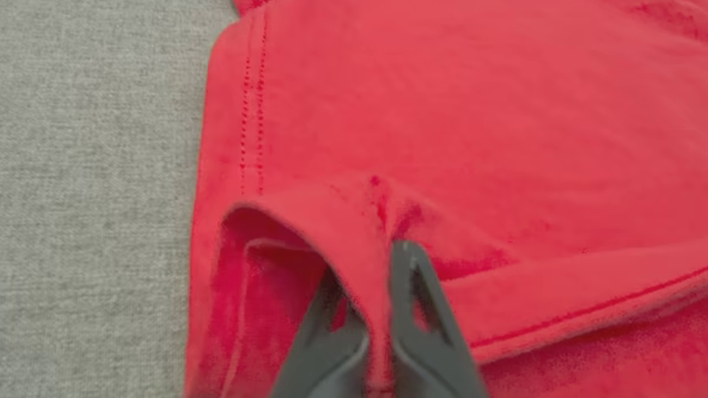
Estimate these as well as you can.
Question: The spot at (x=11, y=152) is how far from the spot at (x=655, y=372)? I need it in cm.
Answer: About 17.5 cm.

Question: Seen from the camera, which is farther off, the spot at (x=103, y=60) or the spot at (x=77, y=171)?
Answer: The spot at (x=103, y=60).

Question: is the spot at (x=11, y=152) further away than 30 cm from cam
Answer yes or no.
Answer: No.

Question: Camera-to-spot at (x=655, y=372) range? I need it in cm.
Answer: About 13.6 cm.

